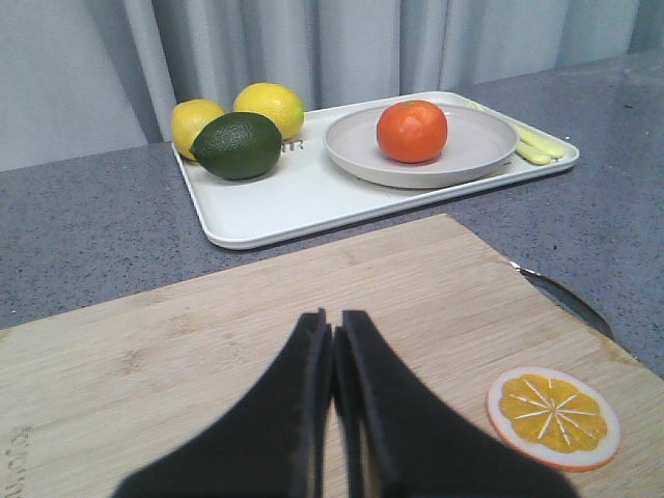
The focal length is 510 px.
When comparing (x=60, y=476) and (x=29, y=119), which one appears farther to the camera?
(x=29, y=119)

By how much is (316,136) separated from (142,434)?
16.81 inches

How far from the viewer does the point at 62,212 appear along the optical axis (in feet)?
1.56

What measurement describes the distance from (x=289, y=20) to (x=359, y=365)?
607mm

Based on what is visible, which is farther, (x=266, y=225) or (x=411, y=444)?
(x=266, y=225)

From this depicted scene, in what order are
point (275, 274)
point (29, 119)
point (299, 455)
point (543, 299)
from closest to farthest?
point (299, 455)
point (543, 299)
point (275, 274)
point (29, 119)

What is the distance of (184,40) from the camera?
1.994ft

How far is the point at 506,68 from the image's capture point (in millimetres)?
824

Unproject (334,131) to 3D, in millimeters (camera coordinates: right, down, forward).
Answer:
(2, -106, 568)

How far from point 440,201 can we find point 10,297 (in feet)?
1.15

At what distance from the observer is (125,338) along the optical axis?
0.30m

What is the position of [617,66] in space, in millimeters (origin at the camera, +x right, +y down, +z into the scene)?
(456, -254, 821)

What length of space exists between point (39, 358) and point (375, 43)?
0.56m

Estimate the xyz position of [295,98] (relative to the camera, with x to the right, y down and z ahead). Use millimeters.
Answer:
(-42, -143, 571)

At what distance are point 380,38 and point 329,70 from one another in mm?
80

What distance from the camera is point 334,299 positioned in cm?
32.8

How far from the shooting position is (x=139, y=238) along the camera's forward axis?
42.9 cm

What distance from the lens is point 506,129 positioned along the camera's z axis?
54.4cm

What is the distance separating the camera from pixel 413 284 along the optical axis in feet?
1.10

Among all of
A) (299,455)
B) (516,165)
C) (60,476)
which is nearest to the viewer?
(299,455)

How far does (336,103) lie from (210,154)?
11.70 inches

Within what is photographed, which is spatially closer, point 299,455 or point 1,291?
point 299,455

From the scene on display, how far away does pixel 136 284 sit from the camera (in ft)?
1.23
